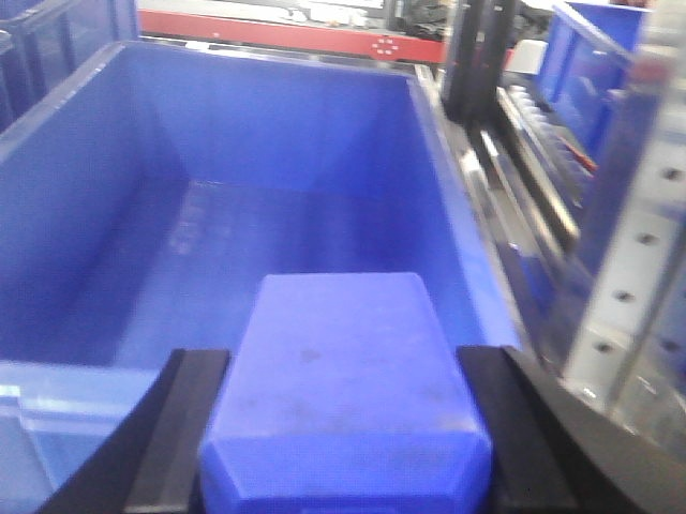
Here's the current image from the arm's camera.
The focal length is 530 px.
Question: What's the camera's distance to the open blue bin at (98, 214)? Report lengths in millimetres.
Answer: about 548 millimetres

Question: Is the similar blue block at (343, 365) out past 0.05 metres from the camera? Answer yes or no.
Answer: yes

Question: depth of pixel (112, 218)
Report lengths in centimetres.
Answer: about 58.5 centimetres

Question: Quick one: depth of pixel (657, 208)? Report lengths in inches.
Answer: about 14.7 inches

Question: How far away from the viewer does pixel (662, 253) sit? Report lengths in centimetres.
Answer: about 40.3 centimetres

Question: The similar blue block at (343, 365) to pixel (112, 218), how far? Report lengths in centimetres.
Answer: about 56.0 centimetres

